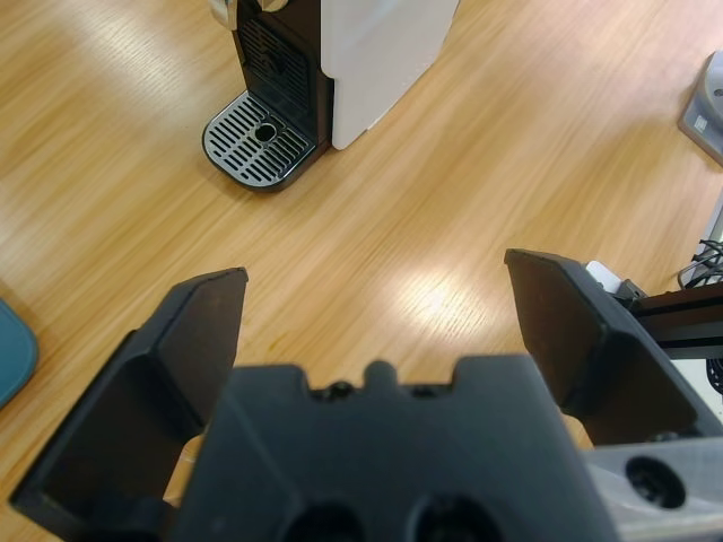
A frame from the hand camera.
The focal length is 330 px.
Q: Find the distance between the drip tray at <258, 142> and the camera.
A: 29.8 cm
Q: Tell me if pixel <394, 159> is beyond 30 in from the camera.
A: No
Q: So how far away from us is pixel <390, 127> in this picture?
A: 35.2 cm
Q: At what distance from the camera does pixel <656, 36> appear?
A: 45.2 cm
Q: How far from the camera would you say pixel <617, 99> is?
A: 41.2 cm
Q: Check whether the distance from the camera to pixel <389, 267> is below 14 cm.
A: No
